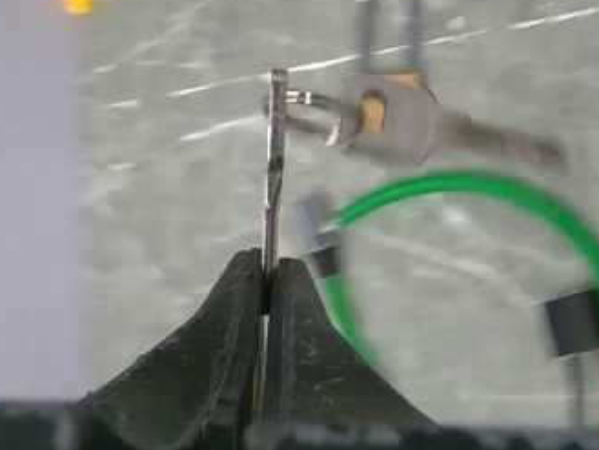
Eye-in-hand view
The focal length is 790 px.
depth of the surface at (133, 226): 74.1cm.
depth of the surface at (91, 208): 79.1cm.
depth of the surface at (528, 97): 45.6cm.
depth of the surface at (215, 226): 65.9cm.
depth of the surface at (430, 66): 50.2cm.
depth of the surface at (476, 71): 47.9cm.
